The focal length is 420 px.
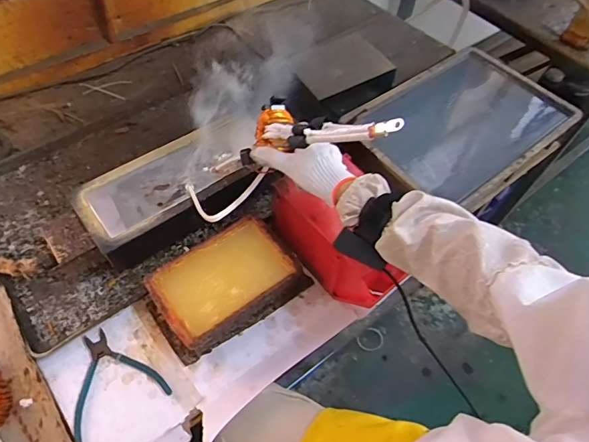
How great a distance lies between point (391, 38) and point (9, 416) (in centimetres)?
115.4

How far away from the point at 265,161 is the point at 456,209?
0.25 meters

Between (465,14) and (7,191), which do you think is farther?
(465,14)

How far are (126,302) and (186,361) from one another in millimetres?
135

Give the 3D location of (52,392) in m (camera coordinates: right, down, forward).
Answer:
(-0.336, 0.237, 0.581)

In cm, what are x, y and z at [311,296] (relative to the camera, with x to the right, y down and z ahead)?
(2.7, 12.2, 68.4)

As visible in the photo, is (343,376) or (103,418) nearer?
(103,418)

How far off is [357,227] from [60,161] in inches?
24.19

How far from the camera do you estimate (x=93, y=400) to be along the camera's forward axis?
0.58 metres

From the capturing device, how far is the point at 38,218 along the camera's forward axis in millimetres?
740

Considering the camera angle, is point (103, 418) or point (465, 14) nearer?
point (103, 418)

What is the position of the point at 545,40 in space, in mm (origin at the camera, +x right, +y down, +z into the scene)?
(773, -554, 1302)

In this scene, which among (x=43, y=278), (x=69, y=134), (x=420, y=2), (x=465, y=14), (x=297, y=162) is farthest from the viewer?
(x=420, y=2)

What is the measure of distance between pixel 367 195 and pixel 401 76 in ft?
2.50

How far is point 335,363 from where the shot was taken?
146.3 cm

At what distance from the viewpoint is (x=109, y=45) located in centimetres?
101.4

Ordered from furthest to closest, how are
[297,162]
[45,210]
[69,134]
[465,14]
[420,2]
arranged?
[420,2] > [465,14] > [69,134] > [45,210] > [297,162]

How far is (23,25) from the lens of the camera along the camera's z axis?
0.88 meters

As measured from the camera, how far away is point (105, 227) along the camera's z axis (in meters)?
0.64

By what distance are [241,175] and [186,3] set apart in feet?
2.13

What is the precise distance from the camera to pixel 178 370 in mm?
606

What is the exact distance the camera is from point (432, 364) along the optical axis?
149.0 cm

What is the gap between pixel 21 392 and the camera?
595 mm
